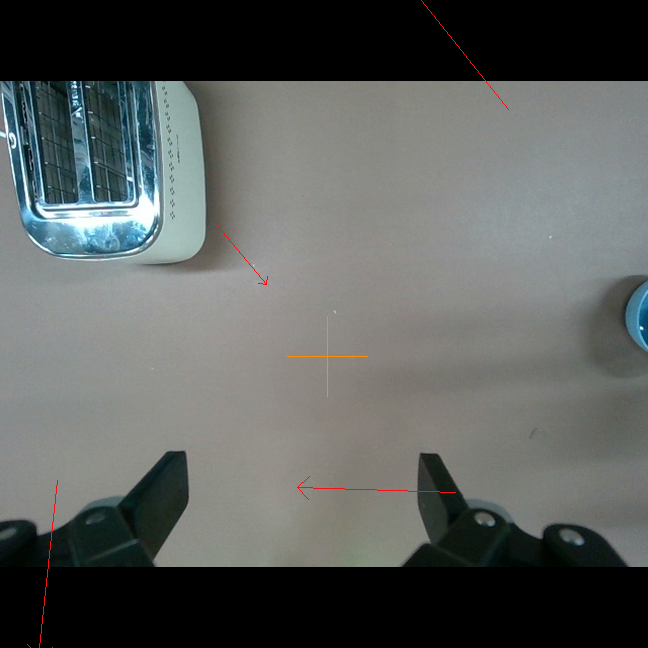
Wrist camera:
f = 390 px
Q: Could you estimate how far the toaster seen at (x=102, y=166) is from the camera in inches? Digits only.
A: 16.6
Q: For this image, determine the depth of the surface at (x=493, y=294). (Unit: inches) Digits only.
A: 23.4
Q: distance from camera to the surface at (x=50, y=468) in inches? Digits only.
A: 24.9
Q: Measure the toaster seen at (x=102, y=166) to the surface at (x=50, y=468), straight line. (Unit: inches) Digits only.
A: 19.6
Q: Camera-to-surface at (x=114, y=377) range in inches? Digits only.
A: 24.1
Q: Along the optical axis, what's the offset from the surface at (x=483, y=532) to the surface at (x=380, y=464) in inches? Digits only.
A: 21.0
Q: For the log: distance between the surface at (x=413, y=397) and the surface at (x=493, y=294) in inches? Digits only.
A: 7.8
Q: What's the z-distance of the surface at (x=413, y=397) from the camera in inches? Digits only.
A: 24.3
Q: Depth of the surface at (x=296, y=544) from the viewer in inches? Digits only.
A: 25.6
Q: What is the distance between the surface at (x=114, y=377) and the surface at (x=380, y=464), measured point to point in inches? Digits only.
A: 17.4
